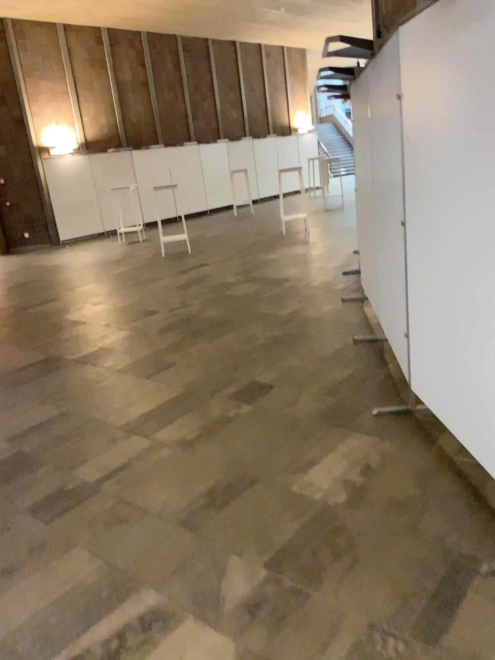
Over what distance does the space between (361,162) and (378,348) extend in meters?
1.34

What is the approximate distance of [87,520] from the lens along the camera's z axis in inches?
96.1

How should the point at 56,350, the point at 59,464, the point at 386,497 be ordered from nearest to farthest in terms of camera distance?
the point at 386,497, the point at 59,464, the point at 56,350

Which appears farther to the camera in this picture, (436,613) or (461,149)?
(461,149)

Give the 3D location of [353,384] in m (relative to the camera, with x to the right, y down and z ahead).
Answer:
(0.68, 0.39, 3.51)

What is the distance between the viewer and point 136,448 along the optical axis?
3051 millimetres

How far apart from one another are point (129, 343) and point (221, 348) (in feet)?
2.78

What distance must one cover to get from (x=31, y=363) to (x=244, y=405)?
2.05 metres

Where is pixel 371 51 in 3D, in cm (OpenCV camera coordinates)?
(70, -153, 309)

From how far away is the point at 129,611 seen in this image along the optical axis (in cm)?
190

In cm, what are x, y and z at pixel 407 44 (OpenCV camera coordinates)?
(70, -121, 238)

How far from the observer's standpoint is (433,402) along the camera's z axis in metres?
2.67

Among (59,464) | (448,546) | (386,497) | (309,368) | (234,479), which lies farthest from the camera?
(309,368)

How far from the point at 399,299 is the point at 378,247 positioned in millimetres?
690

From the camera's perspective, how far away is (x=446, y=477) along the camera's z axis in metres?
2.48

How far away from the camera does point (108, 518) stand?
244 centimetres

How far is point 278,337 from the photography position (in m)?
4.45

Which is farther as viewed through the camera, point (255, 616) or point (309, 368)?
point (309, 368)

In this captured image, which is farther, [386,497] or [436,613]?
[386,497]

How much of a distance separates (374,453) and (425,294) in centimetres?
82

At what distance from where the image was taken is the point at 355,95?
11.9ft

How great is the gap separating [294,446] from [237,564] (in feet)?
2.88

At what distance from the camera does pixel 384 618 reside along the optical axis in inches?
69.5
